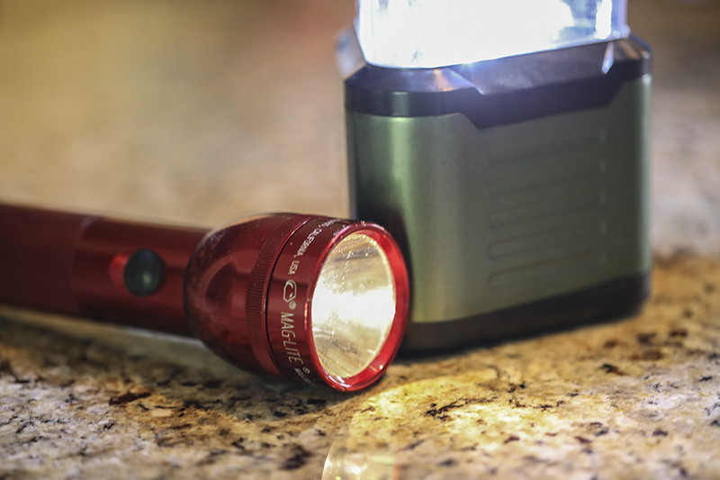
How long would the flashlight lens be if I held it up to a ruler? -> 48 millimeters.
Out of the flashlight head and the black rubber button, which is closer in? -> The flashlight head.
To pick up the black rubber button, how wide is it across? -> 17 millimeters.
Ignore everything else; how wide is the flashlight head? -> 54 millimeters.
